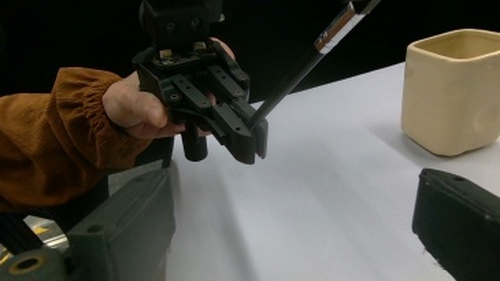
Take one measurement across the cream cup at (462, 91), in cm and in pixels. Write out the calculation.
Physical size ≈ 13.7 cm
Opposite edges: (455, 154), (470, 29)
Apparent size = √((470 - 455)² + (154 - 29)²) = 126 px
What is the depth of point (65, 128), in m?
0.282
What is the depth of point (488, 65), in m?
0.259
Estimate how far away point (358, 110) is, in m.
0.446
